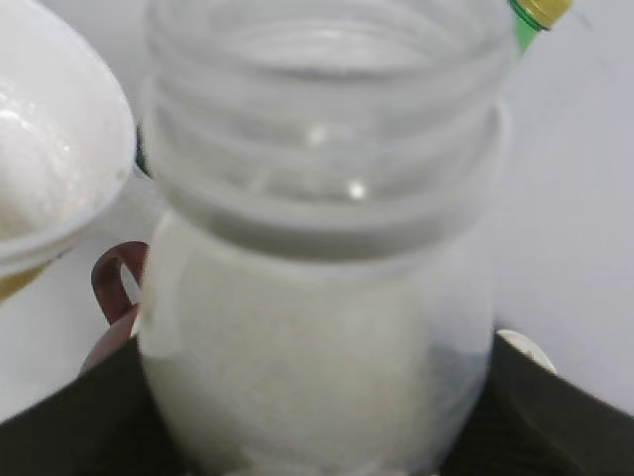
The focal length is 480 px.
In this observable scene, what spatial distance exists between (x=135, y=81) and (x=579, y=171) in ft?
0.979

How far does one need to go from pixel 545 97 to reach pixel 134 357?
0.320m

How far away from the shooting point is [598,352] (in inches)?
12.83

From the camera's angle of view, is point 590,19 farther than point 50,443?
Yes

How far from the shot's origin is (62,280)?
0.267 metres

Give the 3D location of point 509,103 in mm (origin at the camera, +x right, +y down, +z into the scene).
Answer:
(134, -82, 343)

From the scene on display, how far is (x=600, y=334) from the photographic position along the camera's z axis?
0.323 metres

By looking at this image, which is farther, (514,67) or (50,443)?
(514,67)

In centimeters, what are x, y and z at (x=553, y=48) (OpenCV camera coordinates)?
(15.1, -11.1, 31.7)

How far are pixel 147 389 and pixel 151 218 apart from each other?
0.249 m

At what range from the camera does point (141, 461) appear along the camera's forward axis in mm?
67

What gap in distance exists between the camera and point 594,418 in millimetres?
66

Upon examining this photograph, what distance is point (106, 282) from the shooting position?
23.8 cm

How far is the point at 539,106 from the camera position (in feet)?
1.080

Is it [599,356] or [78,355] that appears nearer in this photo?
[78,355]

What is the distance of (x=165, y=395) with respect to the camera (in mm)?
77

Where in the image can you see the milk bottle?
(318, 297)

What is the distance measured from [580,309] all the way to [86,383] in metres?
0.332
